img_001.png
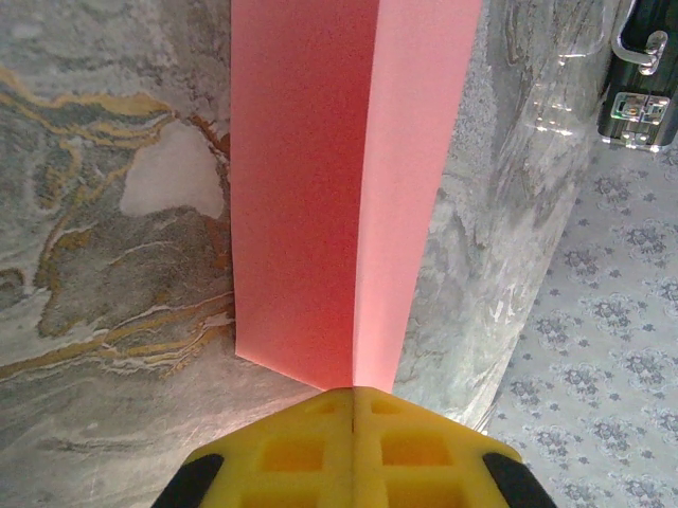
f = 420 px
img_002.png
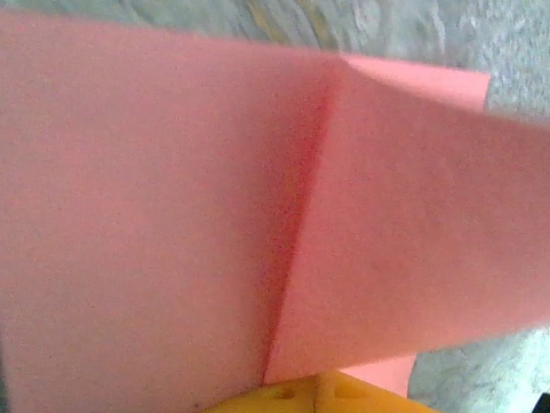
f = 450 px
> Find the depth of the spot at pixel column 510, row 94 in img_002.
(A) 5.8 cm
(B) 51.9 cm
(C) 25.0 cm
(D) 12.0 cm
D
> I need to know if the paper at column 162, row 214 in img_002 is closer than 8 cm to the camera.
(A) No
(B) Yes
B
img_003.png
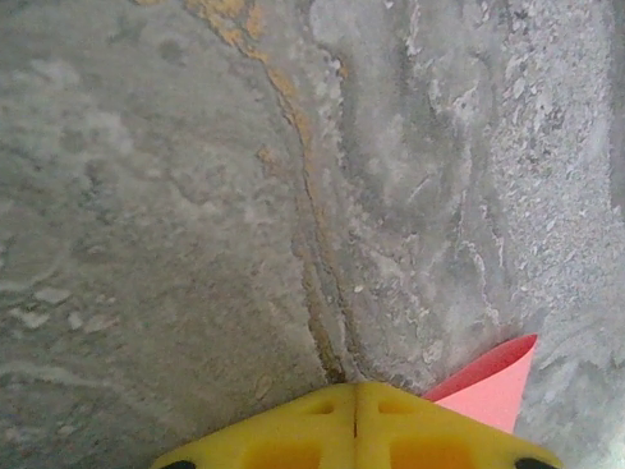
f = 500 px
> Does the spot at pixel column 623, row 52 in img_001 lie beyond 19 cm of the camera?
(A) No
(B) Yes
B
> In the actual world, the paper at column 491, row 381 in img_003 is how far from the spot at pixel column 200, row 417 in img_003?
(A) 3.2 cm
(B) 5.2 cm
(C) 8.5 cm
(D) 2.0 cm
C
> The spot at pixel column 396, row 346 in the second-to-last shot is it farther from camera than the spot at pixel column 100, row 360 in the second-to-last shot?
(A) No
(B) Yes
B
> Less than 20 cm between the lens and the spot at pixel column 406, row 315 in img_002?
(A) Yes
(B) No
A
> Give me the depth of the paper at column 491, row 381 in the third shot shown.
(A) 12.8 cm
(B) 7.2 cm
A
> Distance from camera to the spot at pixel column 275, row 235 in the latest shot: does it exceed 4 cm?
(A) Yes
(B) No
A
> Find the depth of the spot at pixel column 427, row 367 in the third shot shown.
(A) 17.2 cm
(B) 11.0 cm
B
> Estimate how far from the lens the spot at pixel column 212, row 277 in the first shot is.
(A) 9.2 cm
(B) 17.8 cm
A
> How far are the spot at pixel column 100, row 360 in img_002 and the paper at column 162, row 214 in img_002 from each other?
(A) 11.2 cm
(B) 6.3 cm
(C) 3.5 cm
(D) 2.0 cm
D
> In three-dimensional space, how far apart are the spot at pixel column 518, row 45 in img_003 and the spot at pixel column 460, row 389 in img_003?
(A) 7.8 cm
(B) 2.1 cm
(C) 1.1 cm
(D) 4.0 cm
A
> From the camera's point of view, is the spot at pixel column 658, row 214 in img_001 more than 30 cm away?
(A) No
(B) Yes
B
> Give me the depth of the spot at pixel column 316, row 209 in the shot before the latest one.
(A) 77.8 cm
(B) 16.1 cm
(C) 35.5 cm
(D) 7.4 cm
D
